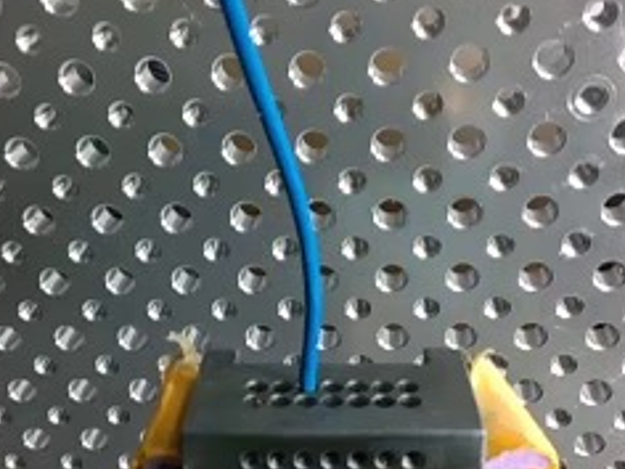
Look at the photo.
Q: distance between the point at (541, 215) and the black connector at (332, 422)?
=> 130 mm
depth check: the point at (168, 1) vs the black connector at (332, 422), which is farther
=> The point at (168, 1)
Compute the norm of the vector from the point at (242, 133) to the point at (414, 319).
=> 74 mm
